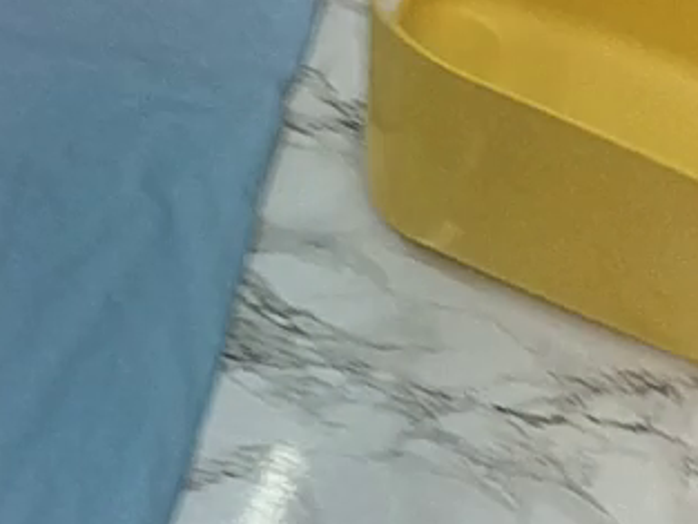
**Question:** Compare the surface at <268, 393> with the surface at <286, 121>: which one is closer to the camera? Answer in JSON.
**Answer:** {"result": "surface at <268, 393>"}

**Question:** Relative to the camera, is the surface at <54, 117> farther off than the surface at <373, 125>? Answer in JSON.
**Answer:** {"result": true}

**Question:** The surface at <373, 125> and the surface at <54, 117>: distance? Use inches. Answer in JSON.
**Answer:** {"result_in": 6.3}

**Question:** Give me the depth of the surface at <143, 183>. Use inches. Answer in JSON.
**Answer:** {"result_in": 13.1}

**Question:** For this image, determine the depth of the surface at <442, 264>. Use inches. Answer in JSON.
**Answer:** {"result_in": 13.1}

